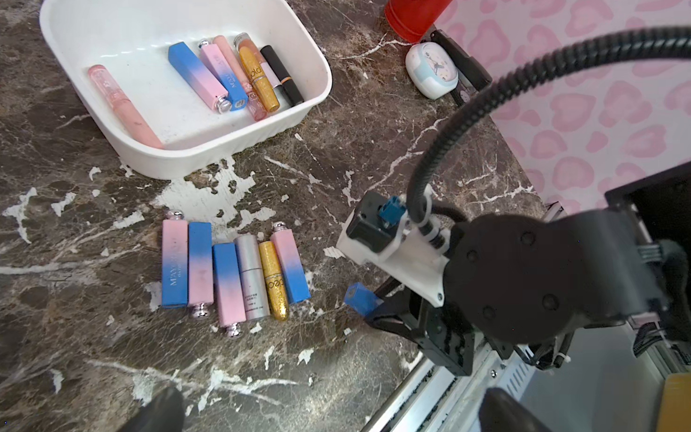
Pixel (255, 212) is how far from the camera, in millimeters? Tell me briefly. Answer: Looking through the camera, pixel (255, 212) is about 336 mm away.
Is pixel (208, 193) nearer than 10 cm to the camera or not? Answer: No.
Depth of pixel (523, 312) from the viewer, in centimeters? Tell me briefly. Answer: In camera coordinates, pixel (523, 312) has a depth of 14.4 cm.
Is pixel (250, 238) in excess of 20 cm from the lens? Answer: Yes.
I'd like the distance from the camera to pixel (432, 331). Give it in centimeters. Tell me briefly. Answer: From the lens, pixel (432, 331) is about 23.8 cm away.
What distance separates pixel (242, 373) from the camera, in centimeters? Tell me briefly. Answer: Seen from the camera, pixel (242, 373) lies at a depth of 27.5 cm.
